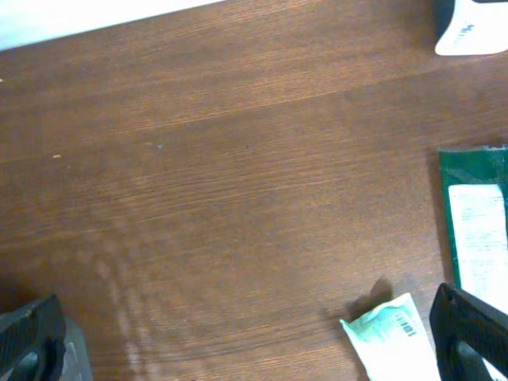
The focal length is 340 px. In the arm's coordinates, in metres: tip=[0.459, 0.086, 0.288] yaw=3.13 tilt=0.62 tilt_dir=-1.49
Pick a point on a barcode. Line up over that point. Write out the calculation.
Barcode: at (403, 323)
Going straight down, the gripper lands at: (254, 262)
Offset right in the picture ≈ 0.152 m
Offset up in the picture ≈ -0.057 m
Picture right, in the arm's axes = (cos(yaw), sin(yaw)) = (cos(3.13), sin(3.13)) = (-1.000, 0.012)
Picture up, in the arm's axes = (-sin(yaw), cos(yaw)) = (-0.012, -1.000)
Move = offset right × picture right + offset up × picture up = 0.152 × (-1.000, 0.012) + (-0.057) × (-0.012, -1.000) = (-0.151, 0.059) m
New position = tip + move = (0.459, 0.086) + (-0.151, 0.059) = (0.308, 0.145) m
Length of the move = √((-0.151)² + 0.059²) = 0.162 m
Lined up before the move (within 0.02 m)? 0.162 ≥ 0.02, so no
